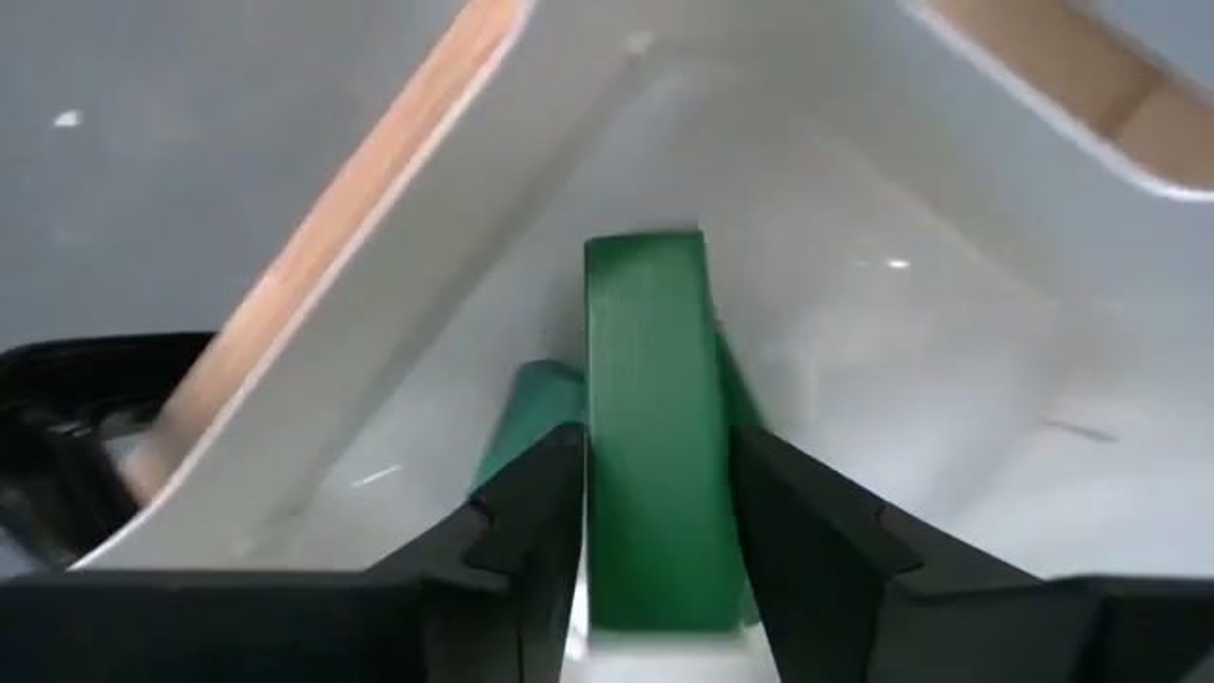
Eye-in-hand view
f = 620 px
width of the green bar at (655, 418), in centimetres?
2.3

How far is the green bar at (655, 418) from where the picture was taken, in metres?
0.102

